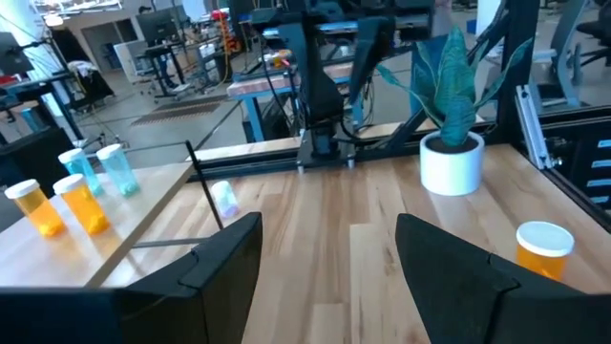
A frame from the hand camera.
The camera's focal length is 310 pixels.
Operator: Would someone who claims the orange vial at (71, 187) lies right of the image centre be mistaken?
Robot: yes
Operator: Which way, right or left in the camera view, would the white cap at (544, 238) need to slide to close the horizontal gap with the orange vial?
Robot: left
